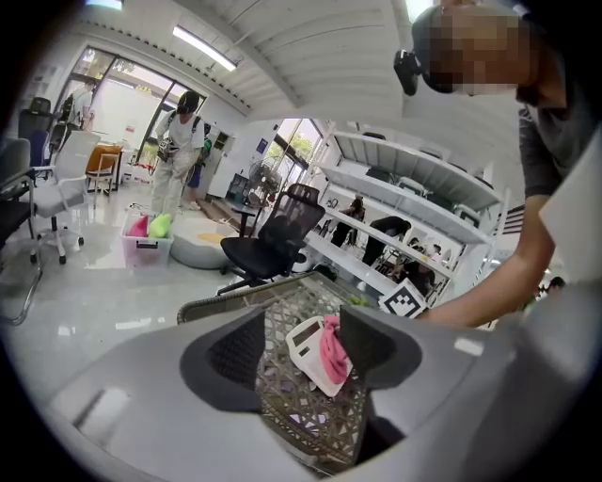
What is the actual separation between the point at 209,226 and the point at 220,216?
95.3 centimetres

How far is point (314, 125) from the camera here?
5558mm

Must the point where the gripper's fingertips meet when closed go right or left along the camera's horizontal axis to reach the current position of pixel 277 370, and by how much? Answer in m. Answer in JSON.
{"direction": "left", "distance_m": 0.054}

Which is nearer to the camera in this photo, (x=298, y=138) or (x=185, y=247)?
(x=185, y=247)

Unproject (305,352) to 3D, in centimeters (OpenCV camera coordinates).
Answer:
(0.5, 22.1, 23.4)

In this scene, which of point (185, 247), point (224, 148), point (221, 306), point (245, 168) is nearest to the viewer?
point (221, 306)

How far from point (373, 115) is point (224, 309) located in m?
2.73

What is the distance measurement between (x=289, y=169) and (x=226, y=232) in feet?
15.90

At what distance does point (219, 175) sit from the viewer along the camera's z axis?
3.11m

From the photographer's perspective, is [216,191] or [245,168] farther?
[245,168]

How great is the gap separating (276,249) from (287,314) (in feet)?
3.26

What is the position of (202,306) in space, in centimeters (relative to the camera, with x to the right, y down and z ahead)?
(-21.2, 14.3, 24.9)

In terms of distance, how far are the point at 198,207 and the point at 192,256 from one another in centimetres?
202.8

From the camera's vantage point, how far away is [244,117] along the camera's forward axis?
9.947ft

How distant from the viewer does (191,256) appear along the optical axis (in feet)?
3.61

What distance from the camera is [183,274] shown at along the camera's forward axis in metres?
1.03

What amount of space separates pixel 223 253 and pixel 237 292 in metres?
1.12

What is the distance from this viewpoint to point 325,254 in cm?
135.2

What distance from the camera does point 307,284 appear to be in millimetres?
576

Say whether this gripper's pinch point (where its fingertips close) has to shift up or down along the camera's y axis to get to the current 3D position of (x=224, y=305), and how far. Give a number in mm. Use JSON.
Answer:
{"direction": "down", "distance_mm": 100}

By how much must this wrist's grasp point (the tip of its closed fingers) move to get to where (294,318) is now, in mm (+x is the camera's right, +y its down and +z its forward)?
(-29, 170, 258)

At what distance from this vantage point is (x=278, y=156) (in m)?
4.66

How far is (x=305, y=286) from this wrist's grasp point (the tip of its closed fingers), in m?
0.47

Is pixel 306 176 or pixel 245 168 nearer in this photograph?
pixel 306 176

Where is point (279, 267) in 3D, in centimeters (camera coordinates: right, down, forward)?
(-17.4, 22.1, 107.1)

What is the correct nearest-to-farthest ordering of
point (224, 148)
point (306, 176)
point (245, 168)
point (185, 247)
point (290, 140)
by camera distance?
point (185, 247) < point (306, 176) < point (224, 148) < point (245, 168) < point (290, 140)

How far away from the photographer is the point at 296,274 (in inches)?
60.44
